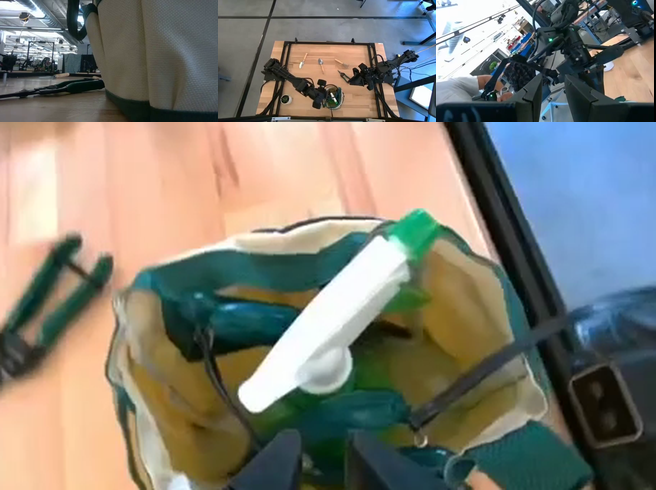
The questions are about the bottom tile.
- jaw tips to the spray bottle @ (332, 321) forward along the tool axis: 62 mm
